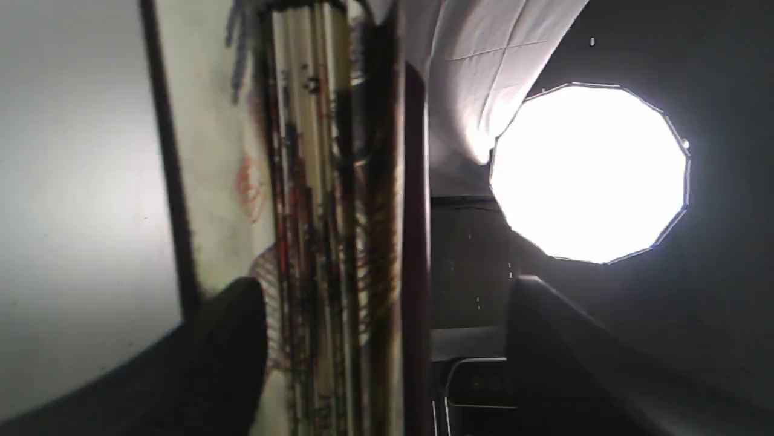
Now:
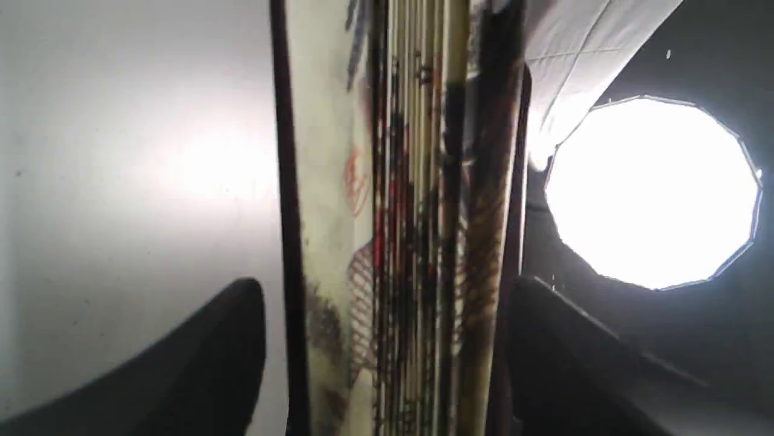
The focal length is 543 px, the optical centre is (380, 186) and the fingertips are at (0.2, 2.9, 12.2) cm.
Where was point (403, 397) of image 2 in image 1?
[318, 393]
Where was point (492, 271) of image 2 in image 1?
[391, 260]
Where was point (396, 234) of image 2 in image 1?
[299, 237]
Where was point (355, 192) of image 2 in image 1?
[251, 200]
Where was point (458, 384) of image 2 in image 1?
[369, 372]
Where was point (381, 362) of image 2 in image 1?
[294, 363]
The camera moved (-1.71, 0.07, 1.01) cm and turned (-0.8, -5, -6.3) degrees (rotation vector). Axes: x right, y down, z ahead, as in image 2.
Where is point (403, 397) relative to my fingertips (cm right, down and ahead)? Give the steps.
In image 1: (318, 393)
Lens distortion: small
With the camera's turn undone = (318, 393) rotated by (0.8, 5, 6.3) degrees = (344, 377)
Parallax in x = 344 − 403 = -59 px
Pixels from centre = 344 − 380 = -36 px
Depth = (focal length × move right − pixels from centre × move ahead) ÷ parallax = (543 × (-1.71) − (-36) × 1.01) ÷ (-59) = (-928.53 − (-36.36)) ÷ (-59) = -892.17 ÷ (-59) = 15.1 cm
Right of the camera = (x − centre x) × depth ÷ focal length = (403 − 380) × 15.1 ÷ 543 = 0.6 cm
Down from the camera = (y − centre y) × depth ÷ focal length = (397 − 186) × 15.1 ÷ 543 = 5.9 cm
From the fingertips = (right, down, depth) − fingertips = (0.6, 5.9, 15.1) − (0.2, 2.9, 12.2) = (0.4, 3.0, 2.9) cm
Between the fingers? no
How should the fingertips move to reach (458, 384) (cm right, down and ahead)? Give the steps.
In image 1: (369, 372)
Lens distortion: small
With the camera's turn undone = (369, 372) rotated by (0.8, 5, 6.3) degrees = (396, 364)
Parallax in x = 396 − 458 = -62 px
Pixels from centre = 396 − 380 = 16 px
Depth = (focal length × move right − pixels from centre × move ahead) ÷ parallax = (543 × (-1.71) − 16 × 1.01) ÷ (-62) = (-928.53 − 16.16) ÷ (-62) = -944.69 ÷ (-62) = 15.2 cm
Right of the camera = (x − centre x) × depth ÷ focal length = (458 − 380) × 15.2 ÷ 543 = 2.2 cm
Down from the camera = (y − centre y) × depth ÷ focal length = (384 − 186) × 15.2 ÷ 543 = 5.5 cm
From the fingertips = (right, down, depth) − fingertips = (2.2, 5.5, 15.2) − (0.2, 2.9, 12.2) = (2.0, 2.6, 3.0) cm
Between the fingers? no
